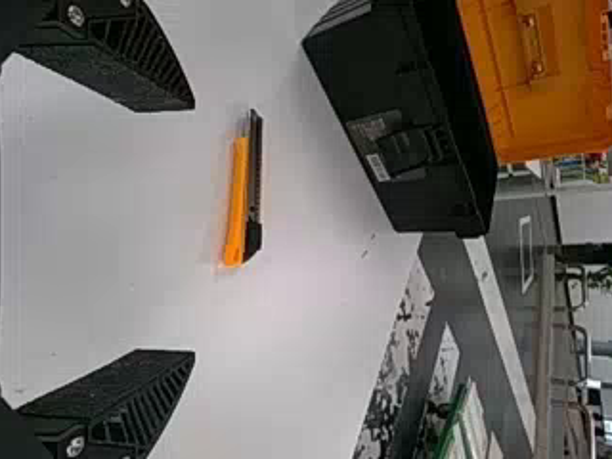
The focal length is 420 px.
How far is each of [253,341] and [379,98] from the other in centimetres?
31.7

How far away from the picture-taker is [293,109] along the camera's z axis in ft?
1.574

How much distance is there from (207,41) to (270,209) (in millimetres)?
168

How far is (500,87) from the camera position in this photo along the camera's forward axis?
2.092 feet

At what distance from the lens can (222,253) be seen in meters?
0.381

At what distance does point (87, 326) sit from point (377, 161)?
1.349 feet

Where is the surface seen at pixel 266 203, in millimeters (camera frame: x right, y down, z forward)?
(-39, -27, 433)

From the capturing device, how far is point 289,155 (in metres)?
0.470

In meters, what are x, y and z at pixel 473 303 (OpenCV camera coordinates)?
(1.508, 0.665, 3.611)

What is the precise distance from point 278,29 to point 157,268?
0.301 meters

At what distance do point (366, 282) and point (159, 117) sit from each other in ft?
1.179

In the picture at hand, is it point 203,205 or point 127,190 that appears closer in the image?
point 127,190

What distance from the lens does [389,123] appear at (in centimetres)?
52.1

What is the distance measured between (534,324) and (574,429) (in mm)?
2936

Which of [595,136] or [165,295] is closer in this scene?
[165,295]

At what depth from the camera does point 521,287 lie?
5.671 meters

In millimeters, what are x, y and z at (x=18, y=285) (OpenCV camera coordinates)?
(-167, 33, 259)

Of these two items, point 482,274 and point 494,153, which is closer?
point 494,153

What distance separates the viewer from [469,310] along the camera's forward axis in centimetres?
352.1

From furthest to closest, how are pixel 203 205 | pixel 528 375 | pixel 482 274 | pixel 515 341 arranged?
pixel 528 375
pixel 515 341
pixel 482 274
pixel 203 205

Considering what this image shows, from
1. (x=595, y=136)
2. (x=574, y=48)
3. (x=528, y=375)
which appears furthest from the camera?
(x=528, y=375)

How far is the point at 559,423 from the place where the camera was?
671.4cm

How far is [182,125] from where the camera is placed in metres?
0.359
